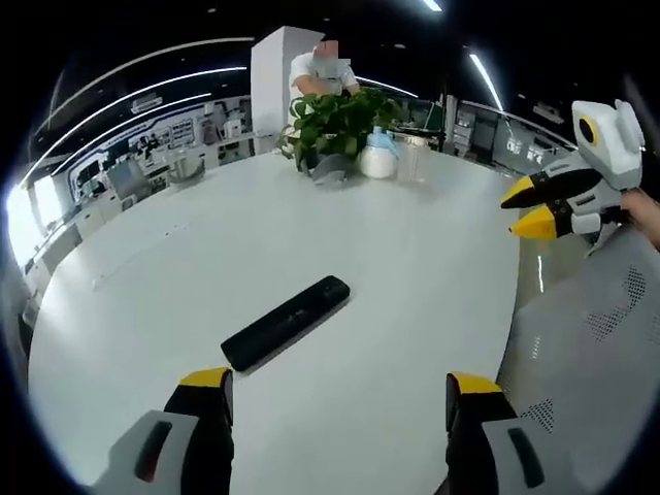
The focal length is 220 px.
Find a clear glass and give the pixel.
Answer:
(413, 165)

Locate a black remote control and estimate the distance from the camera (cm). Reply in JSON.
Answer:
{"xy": [287, 322], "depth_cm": 20.7}

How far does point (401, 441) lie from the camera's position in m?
0.127

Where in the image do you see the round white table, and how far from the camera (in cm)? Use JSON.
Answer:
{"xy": [413, 268], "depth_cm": 29.2}

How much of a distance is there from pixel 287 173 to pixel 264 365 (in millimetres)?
610

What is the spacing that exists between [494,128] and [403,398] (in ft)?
19.969

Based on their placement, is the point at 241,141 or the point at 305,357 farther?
the point at 241,141

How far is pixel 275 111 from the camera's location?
7.343 feet

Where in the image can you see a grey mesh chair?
(588, 351)

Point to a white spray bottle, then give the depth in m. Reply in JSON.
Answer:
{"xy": [378, 160], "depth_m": 0.557}

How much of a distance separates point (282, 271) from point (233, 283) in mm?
69

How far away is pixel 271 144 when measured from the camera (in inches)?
100.63

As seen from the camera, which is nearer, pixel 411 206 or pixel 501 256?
pixel 501 256

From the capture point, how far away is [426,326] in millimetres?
218

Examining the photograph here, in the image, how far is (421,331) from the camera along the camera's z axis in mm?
213

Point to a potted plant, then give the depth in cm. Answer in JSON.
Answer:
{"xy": [335, 119], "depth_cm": 49.6}

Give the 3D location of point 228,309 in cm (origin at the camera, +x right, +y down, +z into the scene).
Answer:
(-13.5, 5.3, 22.9)

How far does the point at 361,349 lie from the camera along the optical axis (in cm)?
19.9

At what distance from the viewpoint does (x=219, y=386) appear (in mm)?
76

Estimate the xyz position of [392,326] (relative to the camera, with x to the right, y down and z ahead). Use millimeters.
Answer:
(53, 64, 219)

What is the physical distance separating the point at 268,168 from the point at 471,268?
727 millimetres

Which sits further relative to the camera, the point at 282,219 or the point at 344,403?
the point at 282,219

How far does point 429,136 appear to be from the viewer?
4.588 ft
